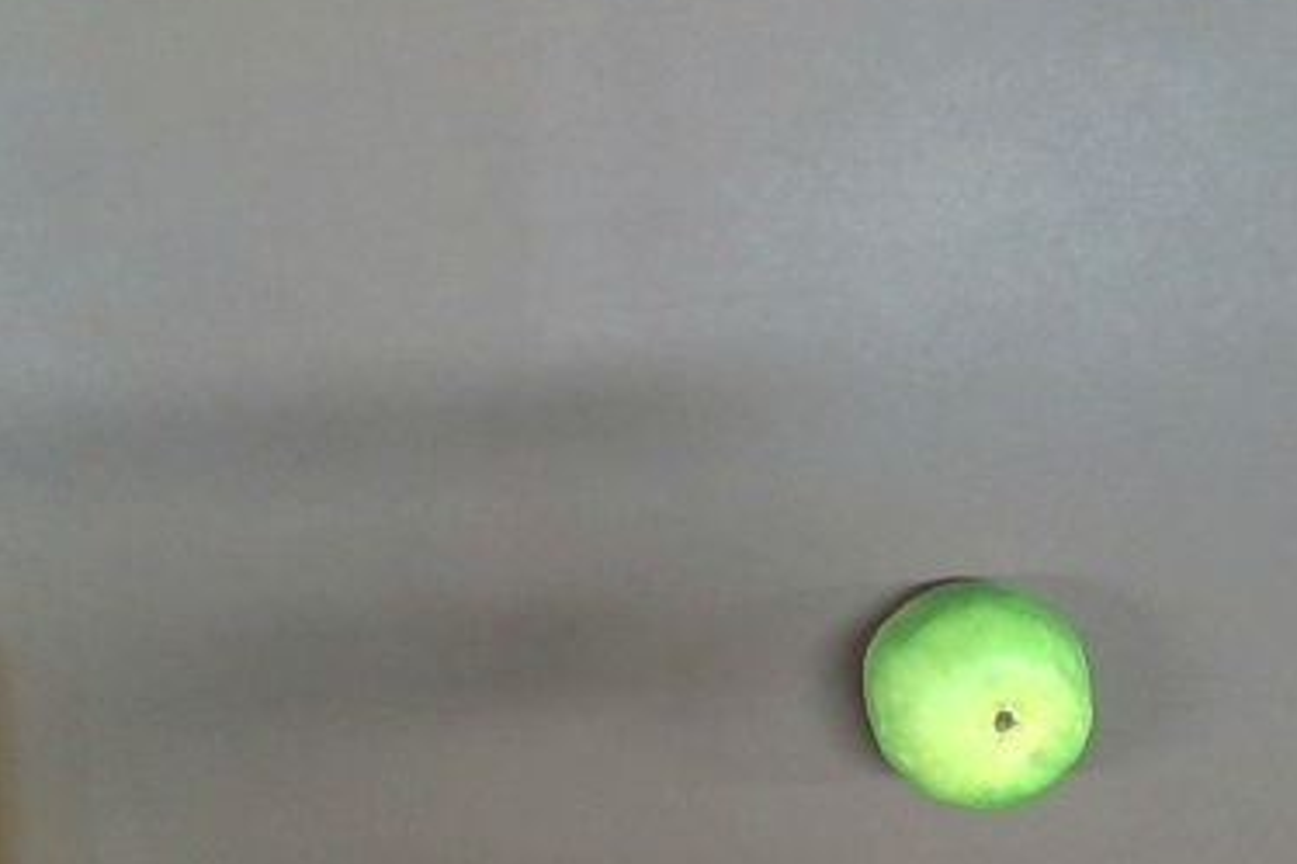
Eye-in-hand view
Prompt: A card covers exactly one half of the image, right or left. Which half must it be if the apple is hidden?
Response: Right

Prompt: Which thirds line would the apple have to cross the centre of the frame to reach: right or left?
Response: Left

